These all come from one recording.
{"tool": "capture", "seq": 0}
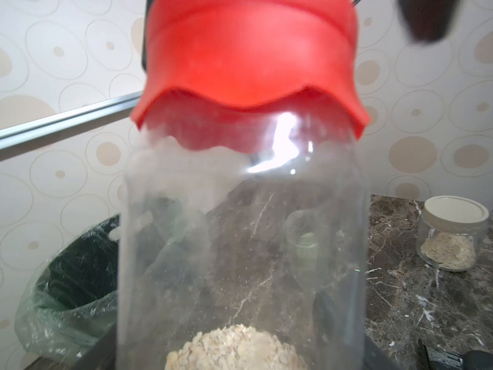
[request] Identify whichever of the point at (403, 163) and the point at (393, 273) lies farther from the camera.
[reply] the point at (403, 163)
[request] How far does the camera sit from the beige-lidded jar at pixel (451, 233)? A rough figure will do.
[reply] approx. 381 mm
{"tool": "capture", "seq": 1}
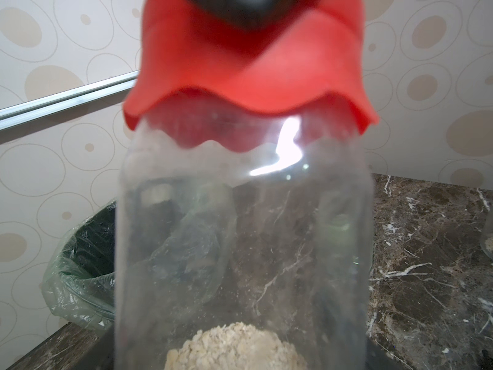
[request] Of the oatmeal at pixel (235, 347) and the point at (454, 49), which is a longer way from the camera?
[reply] the point at (454, 49)
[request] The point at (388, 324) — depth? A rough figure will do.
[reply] approx. 330 mm
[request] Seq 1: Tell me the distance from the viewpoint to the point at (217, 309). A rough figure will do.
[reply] approx. 86 mm
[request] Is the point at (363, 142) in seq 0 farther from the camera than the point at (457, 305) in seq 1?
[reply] yes
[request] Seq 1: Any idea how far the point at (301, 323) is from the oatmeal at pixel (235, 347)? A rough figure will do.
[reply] approx. 55 mm
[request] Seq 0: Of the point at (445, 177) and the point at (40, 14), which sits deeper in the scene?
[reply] the point at (445, 177)
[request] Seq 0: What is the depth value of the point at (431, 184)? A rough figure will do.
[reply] approx. 621 mm
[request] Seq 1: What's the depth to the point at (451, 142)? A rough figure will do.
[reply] approx. 562 mm
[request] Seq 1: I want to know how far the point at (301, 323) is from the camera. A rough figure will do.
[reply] approx. 89 mm
